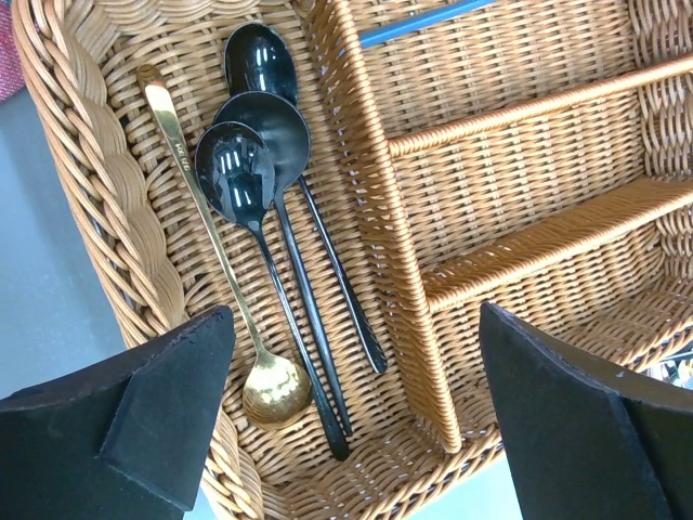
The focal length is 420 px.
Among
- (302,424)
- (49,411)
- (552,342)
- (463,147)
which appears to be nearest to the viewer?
(49,411)

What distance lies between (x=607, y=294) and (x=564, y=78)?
17.5 centimetres

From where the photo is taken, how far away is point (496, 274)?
23.6cm

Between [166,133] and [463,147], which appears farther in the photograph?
[463,147]

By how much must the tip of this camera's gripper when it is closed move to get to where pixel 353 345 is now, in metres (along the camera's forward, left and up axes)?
(0.117, 0.000, -0.034)

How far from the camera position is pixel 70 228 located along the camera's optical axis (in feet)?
0.684

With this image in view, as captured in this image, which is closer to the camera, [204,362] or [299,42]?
[204,362]

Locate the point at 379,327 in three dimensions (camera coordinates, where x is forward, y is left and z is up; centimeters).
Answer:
(27.2, -1.8, -4.3)

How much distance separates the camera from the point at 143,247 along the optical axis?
178 mm

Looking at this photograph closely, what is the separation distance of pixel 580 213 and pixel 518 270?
99 millimetres

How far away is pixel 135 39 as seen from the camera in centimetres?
19.9

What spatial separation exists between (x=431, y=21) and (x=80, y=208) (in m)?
0.219

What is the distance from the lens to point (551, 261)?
245 millimetres

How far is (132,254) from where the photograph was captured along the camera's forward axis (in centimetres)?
16.6

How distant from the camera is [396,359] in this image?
0.275 metres

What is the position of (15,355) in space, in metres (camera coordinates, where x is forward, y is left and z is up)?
(0.206, 0.166, -0.047)

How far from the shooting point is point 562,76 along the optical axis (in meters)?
0.302

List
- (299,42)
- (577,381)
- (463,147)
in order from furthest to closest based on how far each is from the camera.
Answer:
(463,147), (299,42), (577,381)

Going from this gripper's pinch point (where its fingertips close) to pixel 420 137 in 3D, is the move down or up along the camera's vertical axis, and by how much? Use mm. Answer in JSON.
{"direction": "up", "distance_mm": 80}

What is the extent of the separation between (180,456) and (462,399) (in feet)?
0.735

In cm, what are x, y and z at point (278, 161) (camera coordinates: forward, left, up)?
(21.4, 3.7, 5.0)

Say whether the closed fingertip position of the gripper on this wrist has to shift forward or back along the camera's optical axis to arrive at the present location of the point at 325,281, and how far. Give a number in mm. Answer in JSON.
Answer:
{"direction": "forward", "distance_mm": 104}

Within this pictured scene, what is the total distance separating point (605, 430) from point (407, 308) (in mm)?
159

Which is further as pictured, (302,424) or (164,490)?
(302,424)

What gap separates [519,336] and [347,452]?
7.42 inches

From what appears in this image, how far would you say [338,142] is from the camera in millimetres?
240

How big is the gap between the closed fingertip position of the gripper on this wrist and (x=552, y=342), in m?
0.066
